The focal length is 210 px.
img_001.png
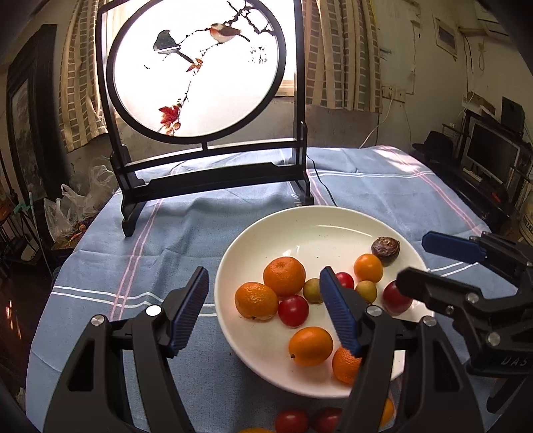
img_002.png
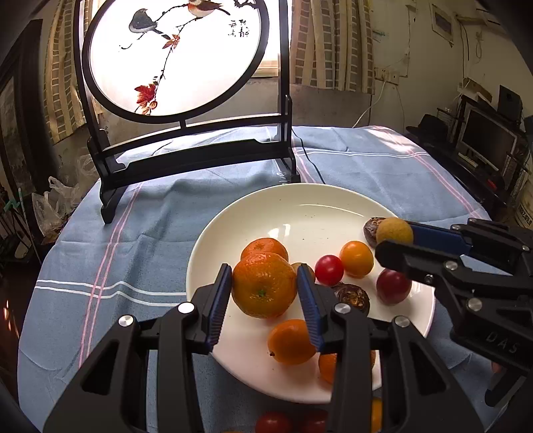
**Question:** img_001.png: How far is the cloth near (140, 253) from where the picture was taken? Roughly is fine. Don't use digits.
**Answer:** twenty-eight centimetres

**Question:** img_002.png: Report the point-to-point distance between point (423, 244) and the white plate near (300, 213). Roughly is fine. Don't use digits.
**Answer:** eighteen centimetres

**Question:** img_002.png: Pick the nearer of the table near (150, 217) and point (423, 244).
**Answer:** point (423, 244)

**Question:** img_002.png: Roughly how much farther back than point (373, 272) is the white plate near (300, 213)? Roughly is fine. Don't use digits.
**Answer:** seven centimetres

